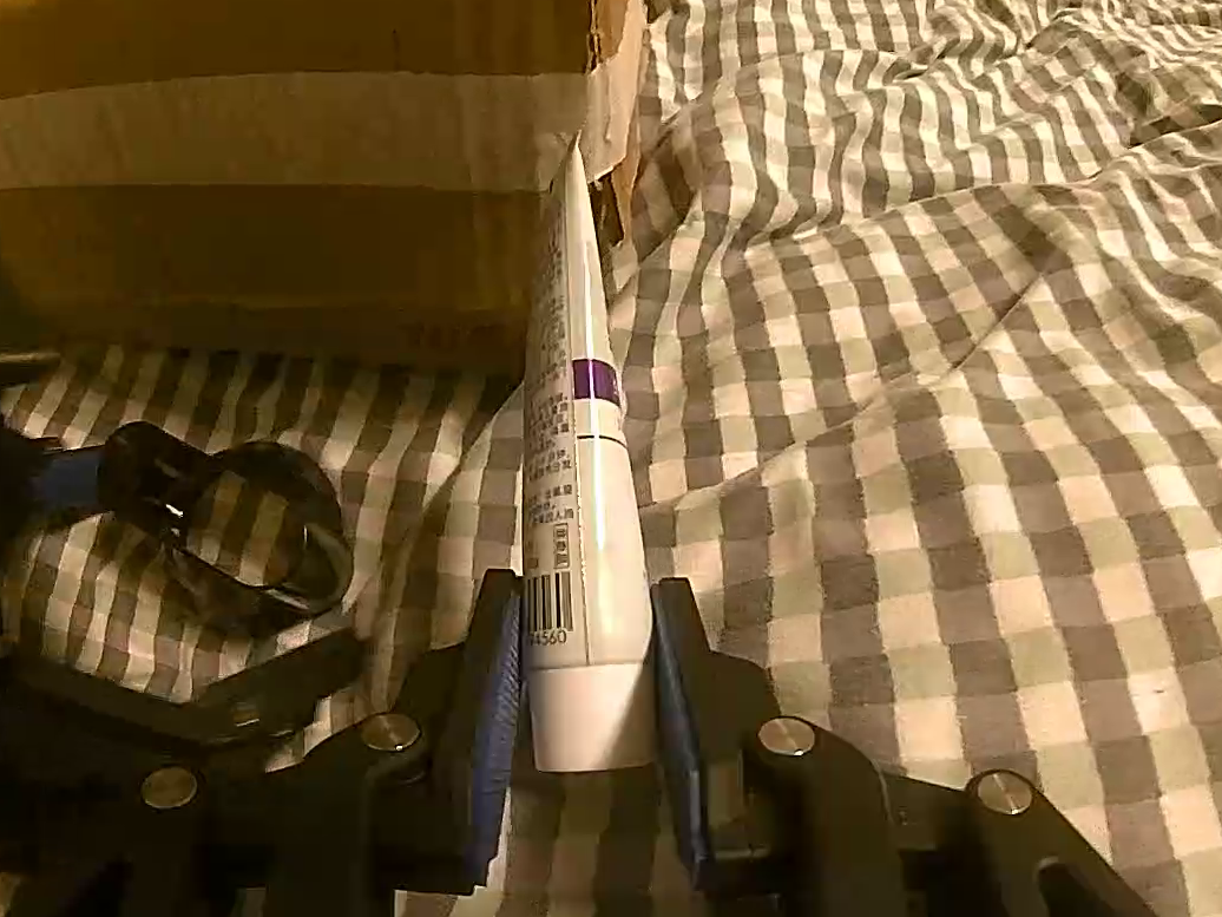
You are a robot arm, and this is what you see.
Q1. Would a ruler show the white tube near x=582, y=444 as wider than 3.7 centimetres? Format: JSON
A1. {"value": false}

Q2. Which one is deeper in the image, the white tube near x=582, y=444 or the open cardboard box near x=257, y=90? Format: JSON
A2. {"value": "open cardboard box"}

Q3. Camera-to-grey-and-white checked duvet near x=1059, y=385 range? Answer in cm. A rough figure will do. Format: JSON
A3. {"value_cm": 14}

